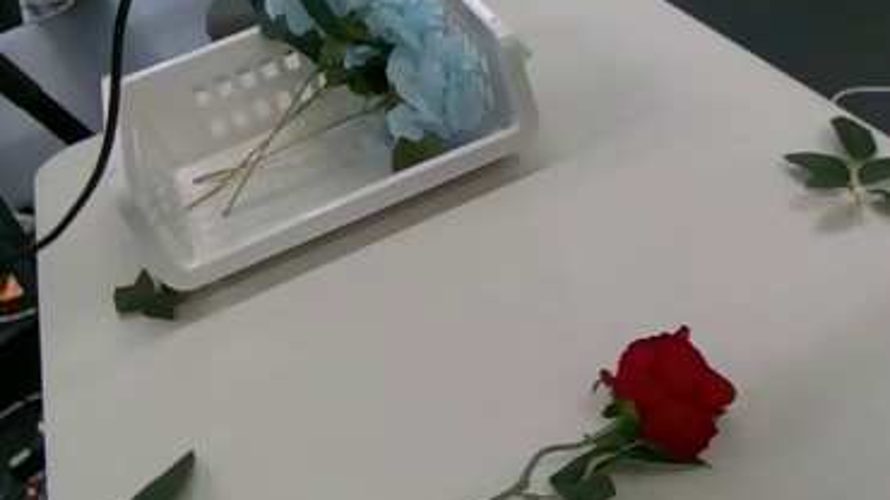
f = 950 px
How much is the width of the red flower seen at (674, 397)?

Just about 7.7 centimeters.

